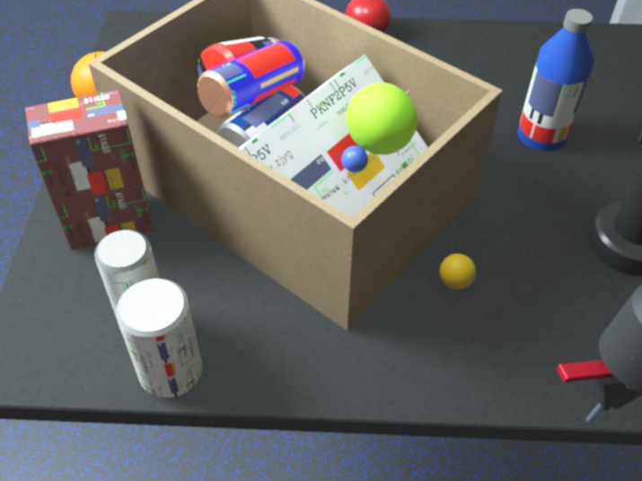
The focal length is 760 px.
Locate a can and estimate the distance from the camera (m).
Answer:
(250,78), 0.838 m

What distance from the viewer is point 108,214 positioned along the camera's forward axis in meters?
0.868

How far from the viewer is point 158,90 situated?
3.108 feet

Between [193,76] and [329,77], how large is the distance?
6.96 inches

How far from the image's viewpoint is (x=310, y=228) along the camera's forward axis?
74.4 centimetres

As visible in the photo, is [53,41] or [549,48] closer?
[549,48]

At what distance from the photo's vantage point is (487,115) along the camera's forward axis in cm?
82.4

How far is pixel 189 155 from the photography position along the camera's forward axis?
0.821m

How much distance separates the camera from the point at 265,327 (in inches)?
32.49

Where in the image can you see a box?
(90, 167)

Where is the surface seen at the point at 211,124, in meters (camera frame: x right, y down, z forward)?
(-0.150, -0.159, 1.034)

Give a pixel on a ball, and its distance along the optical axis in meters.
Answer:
(457, 271), 0.832 meters

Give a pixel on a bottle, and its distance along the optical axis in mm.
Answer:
[558,84], 926 mm

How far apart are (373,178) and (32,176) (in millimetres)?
1364

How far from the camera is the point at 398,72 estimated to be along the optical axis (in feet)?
2.942

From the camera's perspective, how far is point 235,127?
92.2cm

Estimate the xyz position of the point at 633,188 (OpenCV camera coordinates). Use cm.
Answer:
(34.0, -5.6, 82.4)

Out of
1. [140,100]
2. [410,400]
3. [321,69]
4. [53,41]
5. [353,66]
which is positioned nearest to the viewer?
[410,400]

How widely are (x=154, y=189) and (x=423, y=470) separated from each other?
830mm

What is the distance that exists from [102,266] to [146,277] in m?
0.044

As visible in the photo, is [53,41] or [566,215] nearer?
[566,215]
